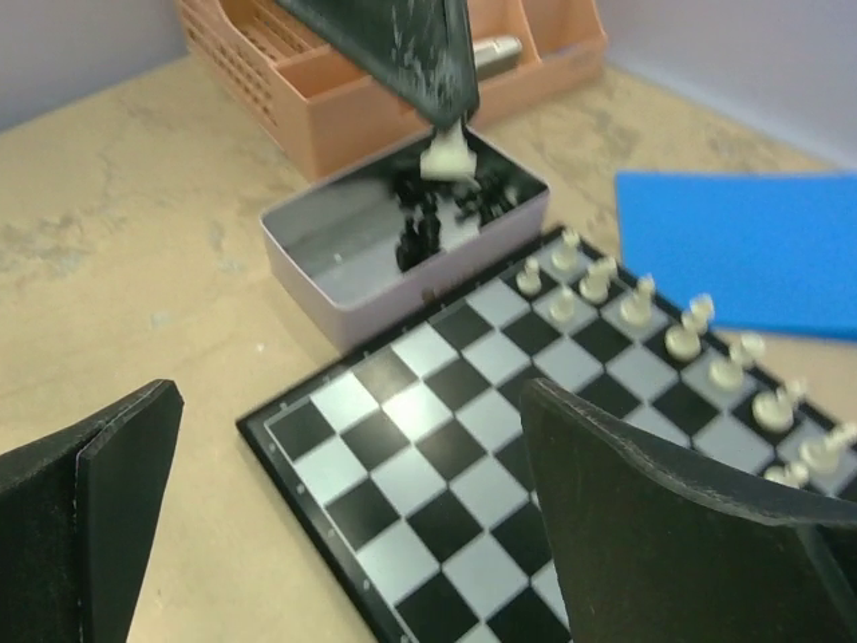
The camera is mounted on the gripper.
teleop check: sideways distance from claw to the white pawn at (775, 402)?
Answer: 9.6 inches to the right.
Compute the distance from the fingertips to the board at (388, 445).
Answer: 7.9 inches.
